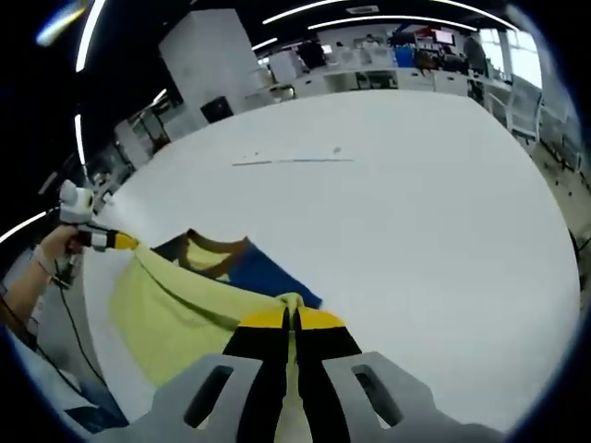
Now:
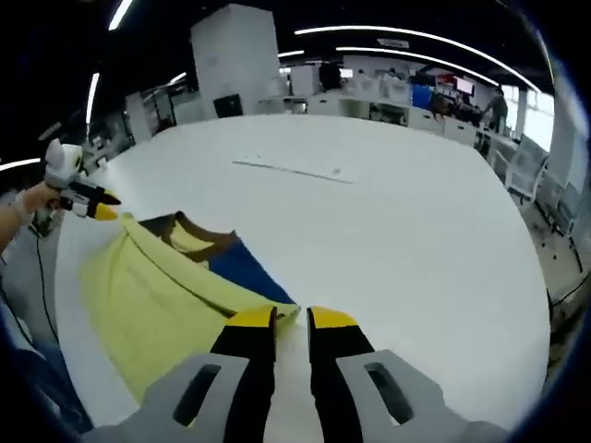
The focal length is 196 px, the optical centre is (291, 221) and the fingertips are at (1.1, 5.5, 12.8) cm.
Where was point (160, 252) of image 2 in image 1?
[175, 278]
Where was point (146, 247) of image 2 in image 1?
[161, 277]
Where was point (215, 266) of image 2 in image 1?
[235, 276]
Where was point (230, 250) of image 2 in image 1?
[246, 257]
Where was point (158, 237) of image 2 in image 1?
[173, 262]
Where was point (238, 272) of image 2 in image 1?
[258, 277]
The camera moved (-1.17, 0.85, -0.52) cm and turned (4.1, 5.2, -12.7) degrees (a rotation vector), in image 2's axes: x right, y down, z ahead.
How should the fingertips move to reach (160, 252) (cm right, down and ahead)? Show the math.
In image 1: (175, 278)
Lens distortion: too large to triangulate
Depth by eye: about 22.9 cm
Right of the camera: about -18.6 cm
Down from the camera: about 4.3 cm
From the fingertips = (right, down, depth) - fingertips = (-18.6, 4.3, 22.9) - (1.1, 5.5, 12.8) = (-19.7, -1.2, 10.1) cm
Between the fingers? no
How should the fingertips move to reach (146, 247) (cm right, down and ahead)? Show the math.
In image 1: (161, 277)
Lens distortion: too large to triangulate
Depth by eye: about 23.8 cm
Right of the camera: about -22.3 cm
Down from the camera: about 4.0 cm
From the fingertips = (right, down, depth) - fingertips = (-22.3, 4.0, 23.8) - (1.1, 5.5, 12.8) = (-23.4, -1.5, 11.0) cm
Between the fingers? no
